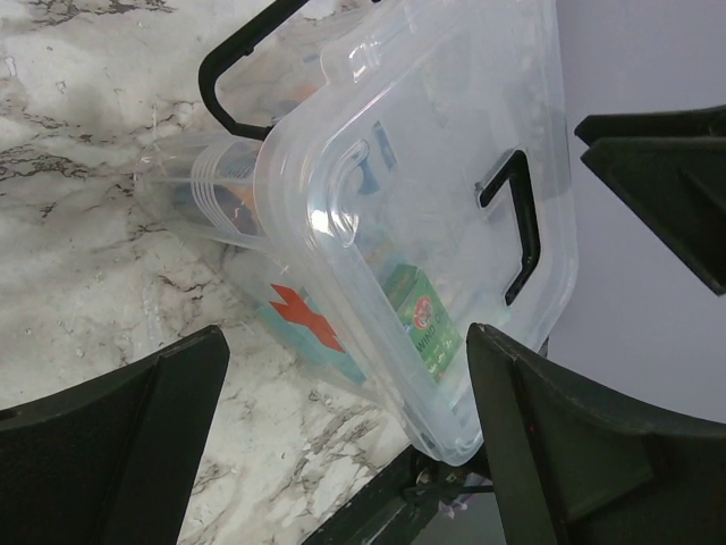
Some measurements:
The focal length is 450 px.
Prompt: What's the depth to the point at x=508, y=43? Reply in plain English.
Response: Along the camera's viewing axis, the point at x=508, y=43 is 211 mm out.

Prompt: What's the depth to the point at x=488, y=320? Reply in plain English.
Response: Along the camera's viewing axis, the point at x=488, y=320 is 243 mm out.

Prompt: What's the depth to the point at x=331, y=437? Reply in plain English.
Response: Along the camera's viewing axis, the point at x=331, y=437 is 367 mm out.

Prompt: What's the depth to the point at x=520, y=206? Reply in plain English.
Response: Along the camera's viewing axis, the point at x=520, y=206 is 229 mm out.

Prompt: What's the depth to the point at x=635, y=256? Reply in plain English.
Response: Along the camera's viewing axis, the point at x=635, y=256 is 639 mm out.

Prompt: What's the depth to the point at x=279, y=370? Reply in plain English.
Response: Along the camera's viewing axis, the point at x=279, y=370 is 310 mm out.

